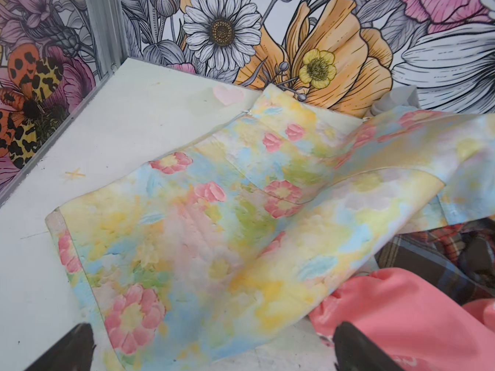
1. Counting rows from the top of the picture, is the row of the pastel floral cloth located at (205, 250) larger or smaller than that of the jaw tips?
smaller
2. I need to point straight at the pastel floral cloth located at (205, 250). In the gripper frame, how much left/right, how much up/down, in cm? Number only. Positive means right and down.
[-0.7, 5.6]
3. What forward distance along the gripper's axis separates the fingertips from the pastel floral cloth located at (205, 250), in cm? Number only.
12.3
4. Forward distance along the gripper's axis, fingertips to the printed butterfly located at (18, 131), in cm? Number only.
26.6
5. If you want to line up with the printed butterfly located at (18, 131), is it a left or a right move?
left
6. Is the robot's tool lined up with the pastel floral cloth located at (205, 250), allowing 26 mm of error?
no
